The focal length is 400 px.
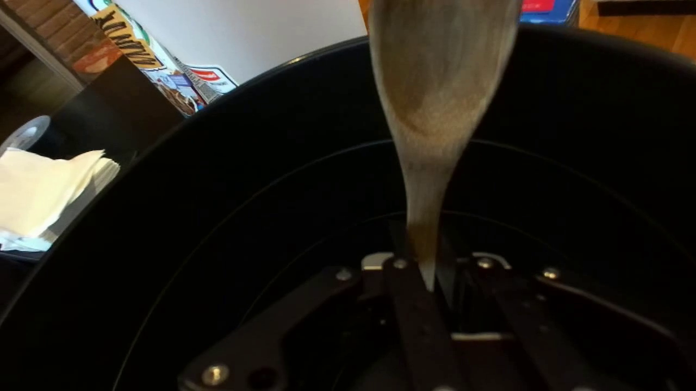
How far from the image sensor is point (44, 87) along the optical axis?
11.381ft

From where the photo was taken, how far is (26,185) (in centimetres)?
64.0

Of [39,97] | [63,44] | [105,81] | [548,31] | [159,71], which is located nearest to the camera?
[548,31]

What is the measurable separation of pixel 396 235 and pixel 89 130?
98.8cm

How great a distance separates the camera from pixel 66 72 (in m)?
2.32

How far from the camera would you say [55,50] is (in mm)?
2216

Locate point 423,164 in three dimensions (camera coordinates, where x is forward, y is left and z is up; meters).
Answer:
(0.152, -0.028, 0.013)

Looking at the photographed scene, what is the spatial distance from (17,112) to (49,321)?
417.4cm

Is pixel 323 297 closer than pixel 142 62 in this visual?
Yes

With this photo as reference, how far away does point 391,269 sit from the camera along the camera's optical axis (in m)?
0.12

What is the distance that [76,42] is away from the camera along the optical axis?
2264 millimetres

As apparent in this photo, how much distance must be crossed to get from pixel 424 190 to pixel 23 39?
9.240 feet

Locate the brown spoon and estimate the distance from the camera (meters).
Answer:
[435, 102], 0.150 meters

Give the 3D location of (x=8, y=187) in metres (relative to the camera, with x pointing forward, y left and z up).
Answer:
(0.628, 0.537, 0.017)

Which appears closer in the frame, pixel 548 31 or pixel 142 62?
pixel 548 31

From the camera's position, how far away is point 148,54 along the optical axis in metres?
0.58

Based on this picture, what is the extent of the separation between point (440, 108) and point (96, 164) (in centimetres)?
69.9

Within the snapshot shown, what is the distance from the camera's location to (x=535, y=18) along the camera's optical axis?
0.34m
